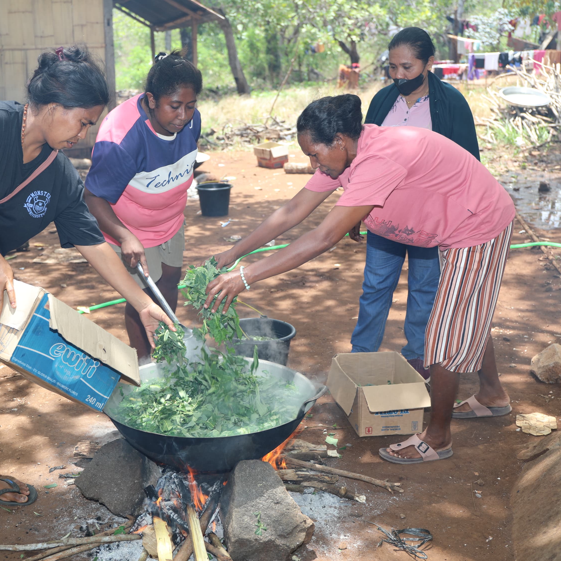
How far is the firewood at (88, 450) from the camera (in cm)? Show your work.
Endpoints: (74, 448), (99, 448)
Real size ≈ 14.5 cm
Apparent size = 99 - 74 = 25 px
Focal length ≈ 640 px
Distance = focal length × real size / apparent size = 640 × 14.5 / 25 = 371.2 cm
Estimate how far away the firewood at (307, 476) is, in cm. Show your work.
Endpoints: (278, 475), (338, 477)
Real size ≈ 30.5 cm
Apparent size = √((338 - 278)² + (477 - 475)²) = 60 px
Distance = focal length × real size / apparent size = 640 × 30.5 / 60 = 325.3 cm
